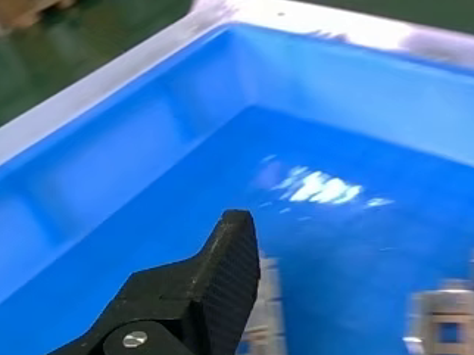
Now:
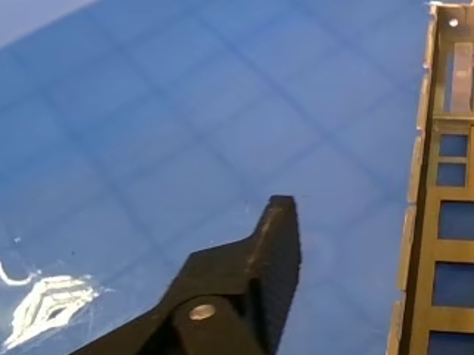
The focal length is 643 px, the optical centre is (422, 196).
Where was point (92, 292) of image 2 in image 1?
out of view
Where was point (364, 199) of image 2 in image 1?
out of view
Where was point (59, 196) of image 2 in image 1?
out of view
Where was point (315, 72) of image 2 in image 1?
hidden
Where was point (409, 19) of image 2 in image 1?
hidden
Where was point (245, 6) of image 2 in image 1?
[94, 293]
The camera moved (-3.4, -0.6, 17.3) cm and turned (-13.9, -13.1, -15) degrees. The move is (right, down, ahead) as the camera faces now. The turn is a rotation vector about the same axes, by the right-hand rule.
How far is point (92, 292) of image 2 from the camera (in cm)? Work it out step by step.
Same point in image 1: out of view, so can't triangulate
Depth ≈ 18.5 cm
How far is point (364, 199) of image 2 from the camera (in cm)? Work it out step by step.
Same point in image 1: out of view, so can't triangulate
Depth ≈ 19.9 cm
